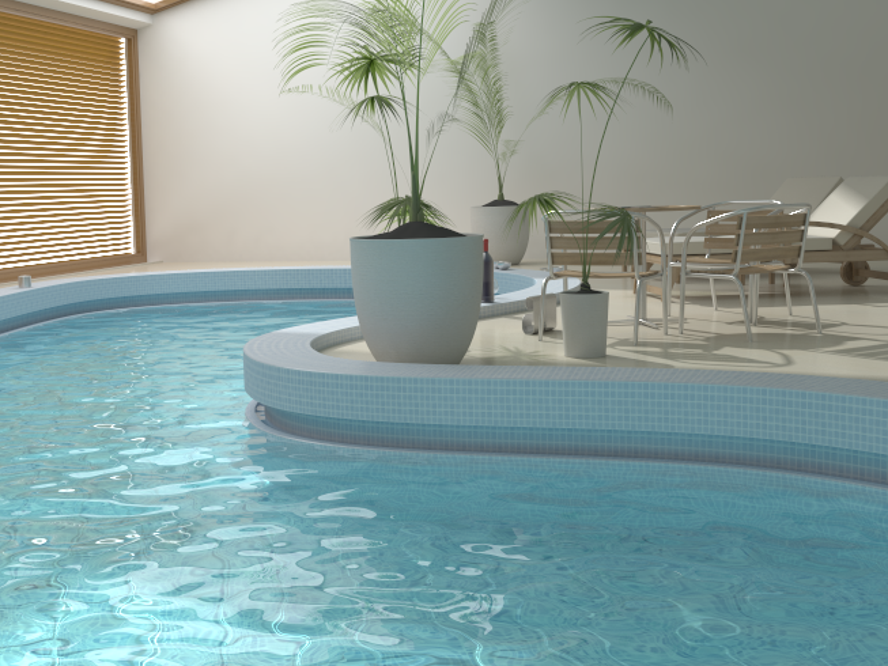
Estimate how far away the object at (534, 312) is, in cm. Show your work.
Endpoints: (535, 295), (535, 335)
True size ≈ 23.9 cm
Apparent size = 335 - 295 = 40 px
Focal length ≈ 1210 px
Depth = focal length * true size / apparent size = 1210 * 23.9 / 40 = 723.0 cm
